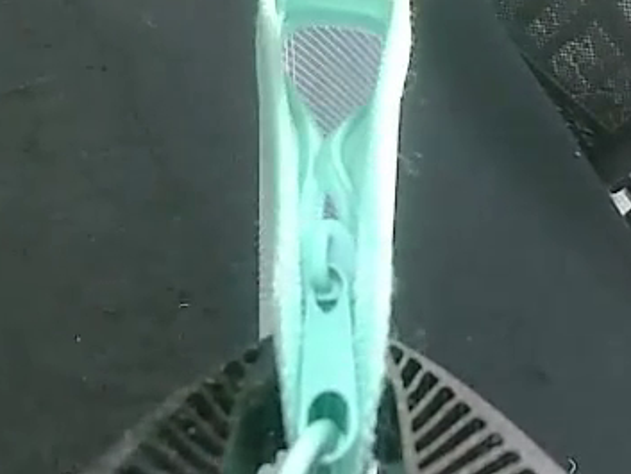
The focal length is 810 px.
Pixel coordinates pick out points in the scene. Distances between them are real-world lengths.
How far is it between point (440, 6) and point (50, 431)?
1.213 ft

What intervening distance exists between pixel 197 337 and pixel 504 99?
280mm

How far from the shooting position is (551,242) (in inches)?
18.78

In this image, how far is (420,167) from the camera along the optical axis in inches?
17.89

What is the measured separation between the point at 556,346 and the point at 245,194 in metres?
0.192

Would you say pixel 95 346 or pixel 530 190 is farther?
pixel 530 190

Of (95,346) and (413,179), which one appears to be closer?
(95,346)

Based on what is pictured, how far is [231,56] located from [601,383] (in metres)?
0.269

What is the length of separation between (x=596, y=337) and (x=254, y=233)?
0.213 meters

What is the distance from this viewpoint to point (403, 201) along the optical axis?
436mm

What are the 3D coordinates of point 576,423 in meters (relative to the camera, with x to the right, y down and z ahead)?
(0.138, 0.099, 0.418)

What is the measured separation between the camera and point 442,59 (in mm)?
509

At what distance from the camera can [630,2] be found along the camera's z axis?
644 mm

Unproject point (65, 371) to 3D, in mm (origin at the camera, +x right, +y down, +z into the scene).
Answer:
(-93, 50, 314)

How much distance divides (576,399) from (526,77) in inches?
9.06

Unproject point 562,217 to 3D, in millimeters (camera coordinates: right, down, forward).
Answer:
(153, -12, 492)

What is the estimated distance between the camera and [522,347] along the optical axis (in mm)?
426

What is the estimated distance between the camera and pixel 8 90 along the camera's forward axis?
0.358 m

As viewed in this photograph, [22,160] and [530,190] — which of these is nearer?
[22,160]

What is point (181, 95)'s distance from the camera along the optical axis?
0.400 m

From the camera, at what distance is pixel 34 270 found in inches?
12.86
